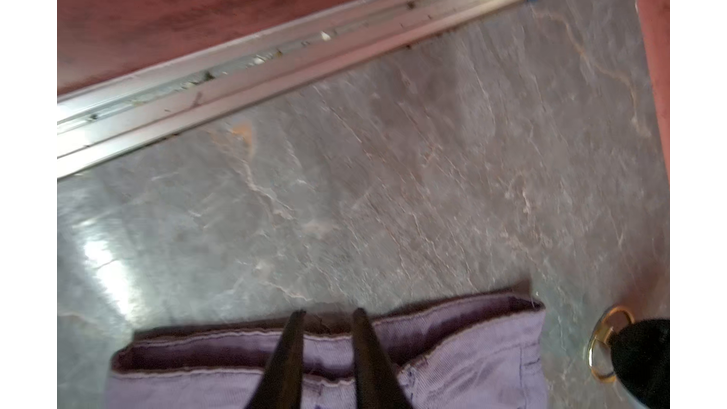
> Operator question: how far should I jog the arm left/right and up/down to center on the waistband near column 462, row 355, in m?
0.105m to the right / 0.119m down.
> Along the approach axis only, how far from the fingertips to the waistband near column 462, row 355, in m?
0.059m.
